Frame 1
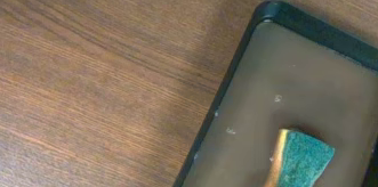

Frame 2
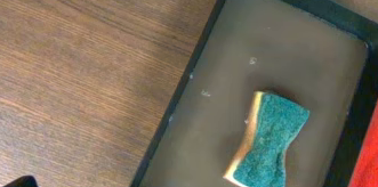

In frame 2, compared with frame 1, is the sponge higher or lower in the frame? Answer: Higher
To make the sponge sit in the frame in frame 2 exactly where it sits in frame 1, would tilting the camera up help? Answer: Yes
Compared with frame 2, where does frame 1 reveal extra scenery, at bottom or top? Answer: Top
